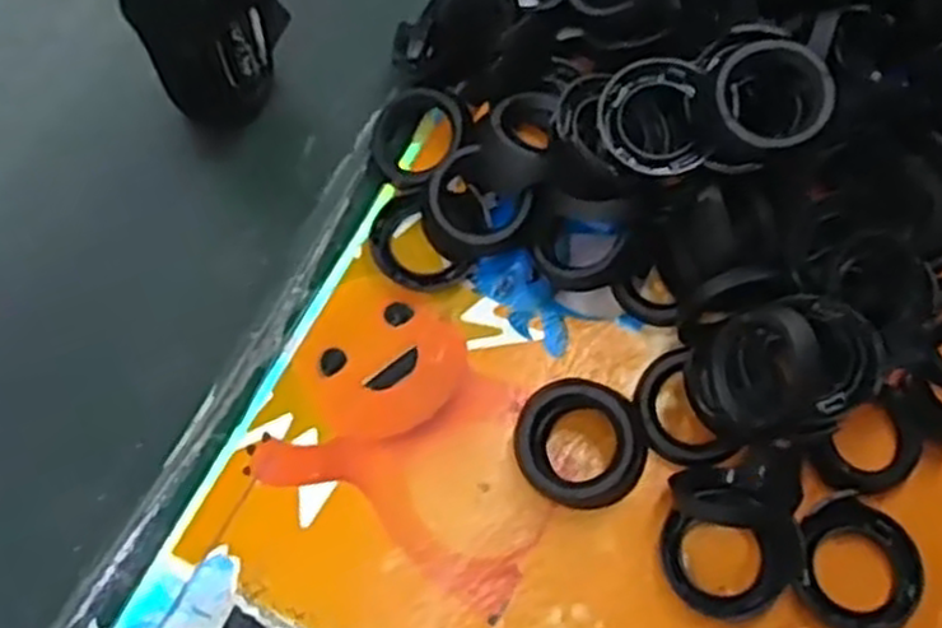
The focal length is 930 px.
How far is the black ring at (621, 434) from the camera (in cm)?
46.6
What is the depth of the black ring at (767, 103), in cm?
44.3
